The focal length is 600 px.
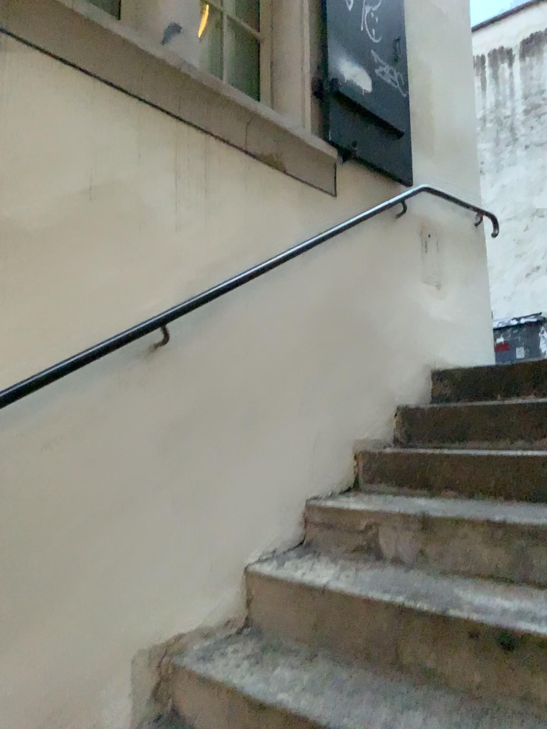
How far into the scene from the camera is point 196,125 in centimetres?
195

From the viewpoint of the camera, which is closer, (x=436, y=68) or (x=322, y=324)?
(x=322, y=324)

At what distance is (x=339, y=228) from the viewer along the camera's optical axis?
2457mm

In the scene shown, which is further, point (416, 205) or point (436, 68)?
point (436, 68)

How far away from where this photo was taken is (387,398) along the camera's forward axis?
256cm

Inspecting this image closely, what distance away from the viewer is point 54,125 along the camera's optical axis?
155cm

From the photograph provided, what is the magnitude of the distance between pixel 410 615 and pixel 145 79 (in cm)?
165

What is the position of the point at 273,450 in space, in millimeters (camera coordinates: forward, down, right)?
(2037, 315, 4)

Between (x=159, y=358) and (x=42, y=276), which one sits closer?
(x=42, y=276)

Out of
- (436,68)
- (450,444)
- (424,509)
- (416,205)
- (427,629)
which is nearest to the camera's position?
(427,629)

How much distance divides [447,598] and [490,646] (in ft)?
0.47

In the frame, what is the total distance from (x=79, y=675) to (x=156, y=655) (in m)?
0.22

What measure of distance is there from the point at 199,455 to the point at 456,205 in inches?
87.5

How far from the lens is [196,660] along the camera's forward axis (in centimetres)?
161

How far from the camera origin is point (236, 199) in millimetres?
2061

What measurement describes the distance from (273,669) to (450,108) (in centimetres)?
301

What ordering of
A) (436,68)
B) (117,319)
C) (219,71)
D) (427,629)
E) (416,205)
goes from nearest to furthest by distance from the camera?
(427,629), (117,319), (219,71), (416,205), (436,68)

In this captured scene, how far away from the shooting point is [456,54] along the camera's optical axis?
11.3 ft

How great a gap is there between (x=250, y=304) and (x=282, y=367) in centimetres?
25

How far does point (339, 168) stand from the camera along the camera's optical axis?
8.23ft

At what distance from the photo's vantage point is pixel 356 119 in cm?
257

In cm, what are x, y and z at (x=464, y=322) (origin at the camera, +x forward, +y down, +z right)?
(308, -18, 98)

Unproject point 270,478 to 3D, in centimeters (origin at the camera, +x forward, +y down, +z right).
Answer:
(201, 41, -1)
